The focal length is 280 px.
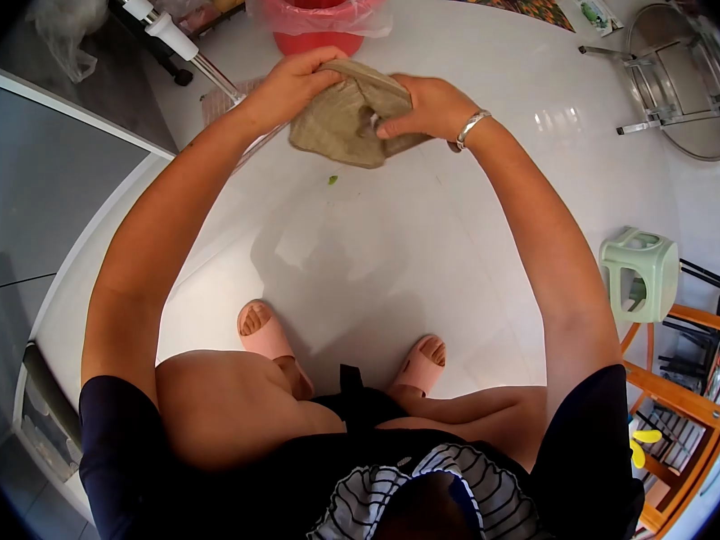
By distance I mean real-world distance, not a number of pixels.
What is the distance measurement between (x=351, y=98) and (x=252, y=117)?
0.125m

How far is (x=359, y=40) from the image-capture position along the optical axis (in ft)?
1.502

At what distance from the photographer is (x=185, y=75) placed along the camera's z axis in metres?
0.437

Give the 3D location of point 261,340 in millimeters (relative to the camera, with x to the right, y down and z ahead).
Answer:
(-195, 139, 512)

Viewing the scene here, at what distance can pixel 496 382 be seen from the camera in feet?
4.372

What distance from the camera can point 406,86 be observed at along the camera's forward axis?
0.868ft

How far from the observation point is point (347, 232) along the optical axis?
104.5 cm

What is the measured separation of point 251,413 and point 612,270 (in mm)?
1025

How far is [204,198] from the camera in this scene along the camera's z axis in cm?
23.3

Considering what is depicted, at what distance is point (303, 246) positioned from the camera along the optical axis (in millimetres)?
1247

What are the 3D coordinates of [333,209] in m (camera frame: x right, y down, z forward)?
(-0.101, -0.230, 1.036)

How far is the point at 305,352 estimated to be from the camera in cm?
56.3

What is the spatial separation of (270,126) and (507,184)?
9.26 inches

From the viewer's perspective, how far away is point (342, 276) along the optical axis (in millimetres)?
1210

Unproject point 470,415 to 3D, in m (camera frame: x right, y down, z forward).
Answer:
(0.154, 0.206, 0.330)
